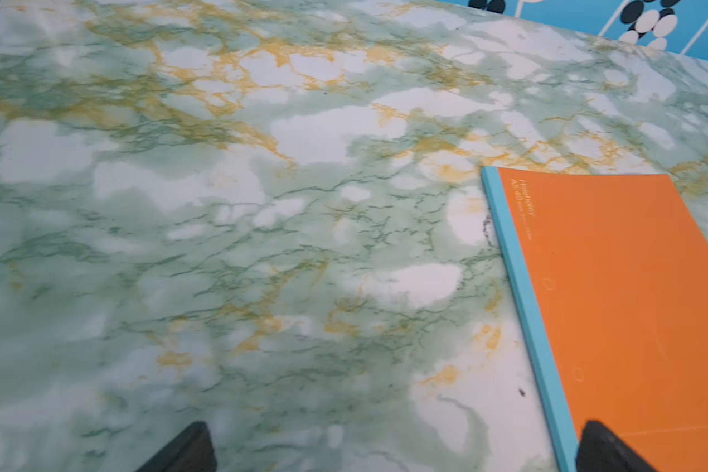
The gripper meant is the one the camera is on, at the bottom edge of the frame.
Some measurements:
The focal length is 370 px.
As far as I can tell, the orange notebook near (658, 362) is 8.2 inches from the camera.
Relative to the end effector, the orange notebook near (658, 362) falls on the right.
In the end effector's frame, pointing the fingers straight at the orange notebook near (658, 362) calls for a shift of 6.0 inches right and 2.7 inches down.
